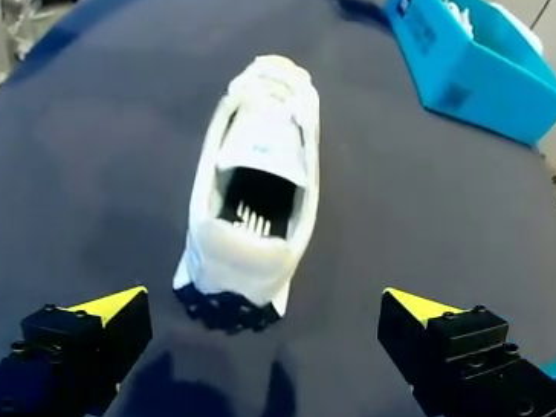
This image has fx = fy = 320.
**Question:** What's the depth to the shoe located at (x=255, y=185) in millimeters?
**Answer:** Approx. 271 mm.

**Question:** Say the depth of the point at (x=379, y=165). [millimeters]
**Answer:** Approx. 372 mm.

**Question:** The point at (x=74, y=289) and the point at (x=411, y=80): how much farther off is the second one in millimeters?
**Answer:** Approx. 260 mm.

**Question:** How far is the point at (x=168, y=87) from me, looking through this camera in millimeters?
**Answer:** Approx. 362 mm.

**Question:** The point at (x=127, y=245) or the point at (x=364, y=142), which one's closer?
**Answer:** The point at (x=127, y=245).

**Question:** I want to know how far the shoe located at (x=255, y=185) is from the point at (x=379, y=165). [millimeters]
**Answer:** Approx. 176 mm.

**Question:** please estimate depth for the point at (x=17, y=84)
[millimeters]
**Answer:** Approx. 314 mm.

